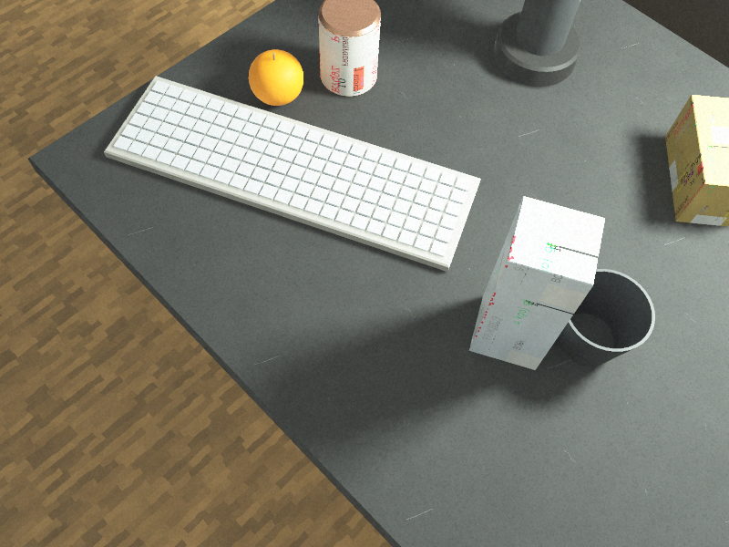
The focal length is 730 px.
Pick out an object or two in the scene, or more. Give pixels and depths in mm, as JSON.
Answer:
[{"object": "keyboard", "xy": [298, 171], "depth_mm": 861}, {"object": "can", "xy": [349, 46], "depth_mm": 857}, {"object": "cup", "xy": [608, 320], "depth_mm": 791}, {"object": "box", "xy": [701, 161], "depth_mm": 811}]

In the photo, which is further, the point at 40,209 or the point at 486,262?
the point at 40,209

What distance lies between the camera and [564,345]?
765 mm

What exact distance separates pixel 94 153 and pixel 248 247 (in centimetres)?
23.4

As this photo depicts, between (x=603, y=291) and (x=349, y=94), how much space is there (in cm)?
40.2

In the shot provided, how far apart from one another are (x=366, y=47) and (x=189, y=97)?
0.754ft

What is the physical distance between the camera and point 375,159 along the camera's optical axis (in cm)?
87.2

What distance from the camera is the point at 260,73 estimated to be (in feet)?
2.885

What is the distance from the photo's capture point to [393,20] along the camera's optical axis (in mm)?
1006

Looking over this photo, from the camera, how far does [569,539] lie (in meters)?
0.692

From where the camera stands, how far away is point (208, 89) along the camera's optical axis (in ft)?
3.074

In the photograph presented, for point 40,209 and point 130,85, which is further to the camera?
point 130,85

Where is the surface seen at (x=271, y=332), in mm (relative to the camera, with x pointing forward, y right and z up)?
(782, -100, -63)

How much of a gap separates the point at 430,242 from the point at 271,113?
26.5cm

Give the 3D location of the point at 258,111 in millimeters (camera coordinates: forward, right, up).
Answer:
(905, -132, 201)

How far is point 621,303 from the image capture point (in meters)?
0.763

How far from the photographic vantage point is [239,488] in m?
1.584

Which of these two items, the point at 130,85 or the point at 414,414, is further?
the point at 130,85
